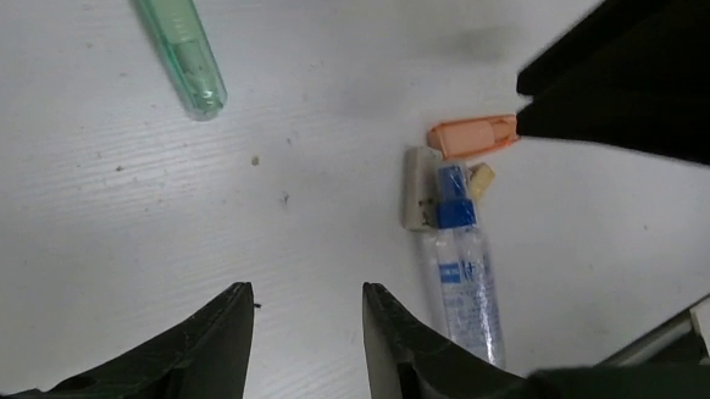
Which side of the green highlighter seen at (176, 37), right or left from the camera's view, can a gripper come in from sideways with no risk of bumping the tube seen at (466, 288)?
left
Shifting my gaze from the tube seen at (466, 288) to the green highlighter seen at (176, 37) in this shot, do my eyes move left or right?
left
If you cropped rows off the top of the photo one at a time, which of the green highlighter seen at (176, 37) or the tube seen at (466, 288) would disappear first?
the green highlighter
With respect to the eraser seen at (420, 188), does a leftward slide of the gripper in the camera image move it away from it or toward it?
away from it
